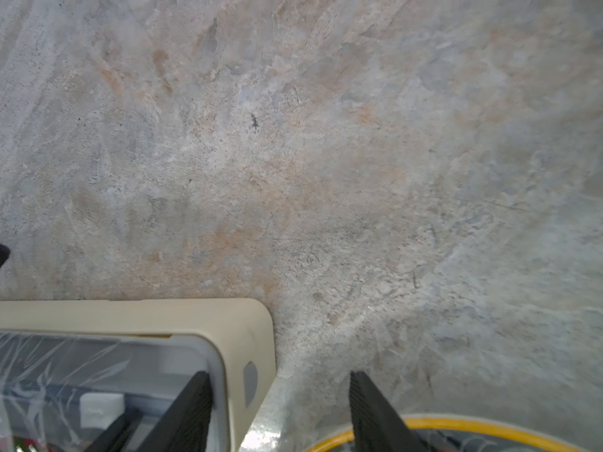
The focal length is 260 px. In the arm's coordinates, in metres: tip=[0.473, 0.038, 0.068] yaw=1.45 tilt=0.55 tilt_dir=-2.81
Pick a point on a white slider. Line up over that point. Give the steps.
White slider: at (101, 407)
Where the gripper would land: (314, 333)
Error right in the image ≈ -0.073 m
Error up in the image ≈ -0.013 m
Image right, in the arm's axes = (cos(yaw), sin(yaw)) = (cos(1.45), sin(1.45)) = (0.121, 0.993)
Image up, in the arm's axes = (-sin(yaw), cos(yaw)) = (-0.993, 0.121)
Move = error right × image right + error up × image up = -0.073 × (0.121, 0.993) + (-0.013) × (-0.993, 0.121) = (0.004, -0.074) m
Target = tip + move = (0.473, 0.038) + (0.004, -0.074) = (0.477, -0.036) m
Length of the move = √(0.004² + (-0.074)²) = 0.074 m
Lined up before moving (within 0.02 m)? 0.074 ≥ 0.02, so no
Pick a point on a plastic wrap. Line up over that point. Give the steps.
Plastic wrap: at (28, 358)
Where the gripper would land: (314, 333)
Error right in the image ≈ -0.120 m
Error up in the image ≈ -0.001 m
Image right, in the arm's axes = (cos(yaw), sin(yaw)) = (cos(1.45), sin(1.45)) = (0.121, 0.993)
Image up, in the arm's axes = (-sin(yaw), cos(yaw)) = (-0.993, 0.121)
Move = error right × image right + error up × image up = -0.120 × (0.121, 0.993) + (-0.001) × (-0.993, 0.121) = (-0.014, -0.119) m
Target = tip + move = (0.473, 0.038) + (-0.014, -0.119) = (0.459, -0.081) m
Length of the move = √((-0.014)² + (-0.119)²) = 0.120 m
Lined up before moving (within 0.02 m)? 0.120 ≥ 0.02, so no
